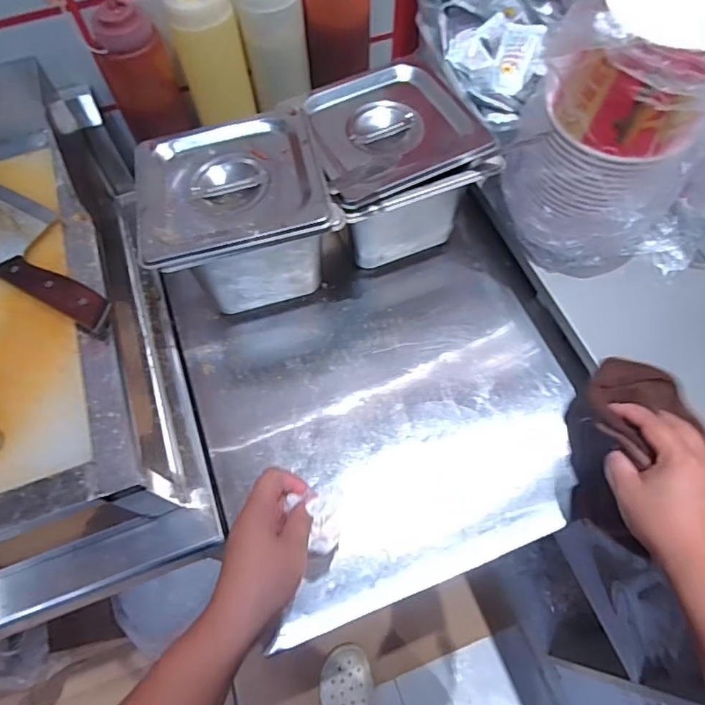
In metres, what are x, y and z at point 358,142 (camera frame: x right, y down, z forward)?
(0.006, -0.212, 0.515)

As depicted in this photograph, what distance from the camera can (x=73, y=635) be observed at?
0.785 m

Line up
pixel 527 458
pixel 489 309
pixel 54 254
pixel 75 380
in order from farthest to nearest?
pixel 489 309 → pixel 527 458 → pixel 54 254 → pixel 75 380

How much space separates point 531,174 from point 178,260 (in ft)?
1.122

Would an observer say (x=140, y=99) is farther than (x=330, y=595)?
Yes

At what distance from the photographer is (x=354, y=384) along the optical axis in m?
0.562

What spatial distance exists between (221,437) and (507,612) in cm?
90.5

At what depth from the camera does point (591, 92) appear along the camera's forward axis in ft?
1.326

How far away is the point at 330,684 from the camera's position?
1072 millimetres

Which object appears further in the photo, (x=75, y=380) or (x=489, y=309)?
(x=489, y=309)

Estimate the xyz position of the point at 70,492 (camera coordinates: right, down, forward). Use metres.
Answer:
(-0.209, 0.103, 0.388)

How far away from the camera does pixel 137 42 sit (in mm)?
501

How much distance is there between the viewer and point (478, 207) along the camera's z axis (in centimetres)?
62.5

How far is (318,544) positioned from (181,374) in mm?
262

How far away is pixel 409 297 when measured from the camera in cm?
60.5

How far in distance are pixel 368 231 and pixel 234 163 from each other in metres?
0.158

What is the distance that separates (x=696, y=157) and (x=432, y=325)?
289 millimetres

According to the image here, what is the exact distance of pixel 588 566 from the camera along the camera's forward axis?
764 mm

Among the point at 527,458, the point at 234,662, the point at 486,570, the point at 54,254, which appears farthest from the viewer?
the point at 486,570

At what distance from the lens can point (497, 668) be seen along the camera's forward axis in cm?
112.8

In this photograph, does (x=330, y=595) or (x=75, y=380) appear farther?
(x=330, y=595)

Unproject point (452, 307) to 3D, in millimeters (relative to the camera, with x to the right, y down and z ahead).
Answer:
(114, -52, 598)

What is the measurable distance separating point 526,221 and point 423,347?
170 millimetres
